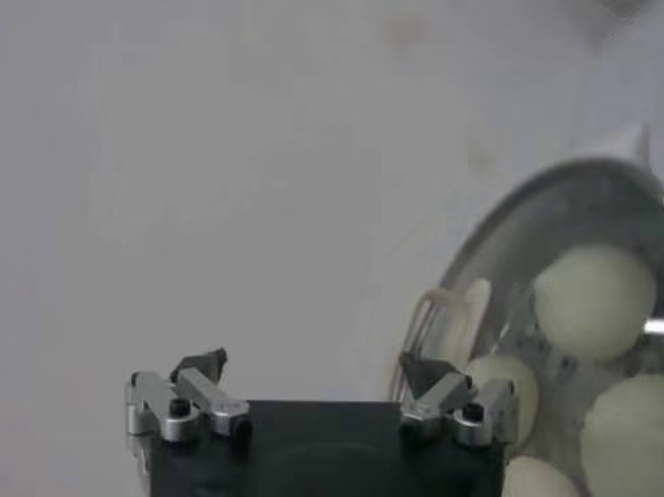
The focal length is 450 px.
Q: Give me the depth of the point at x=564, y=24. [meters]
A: 0.772
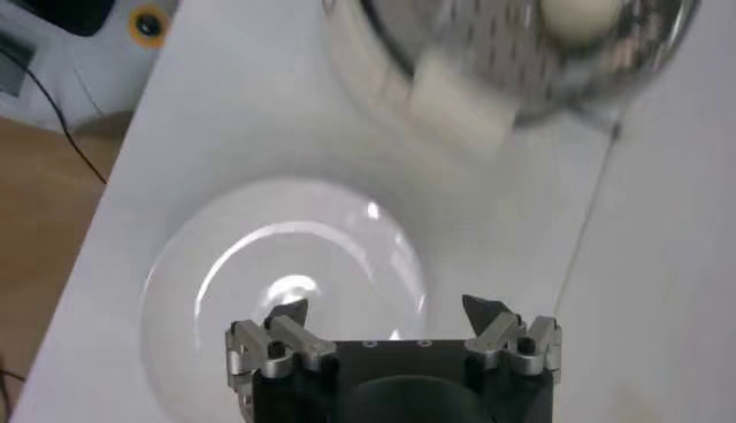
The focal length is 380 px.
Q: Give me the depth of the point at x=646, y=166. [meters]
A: 0.558
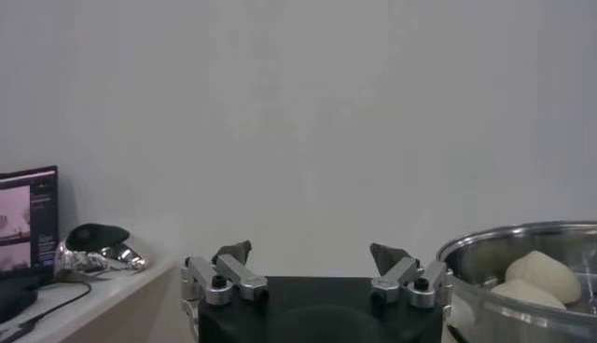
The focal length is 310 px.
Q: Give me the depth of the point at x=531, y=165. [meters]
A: 0.628
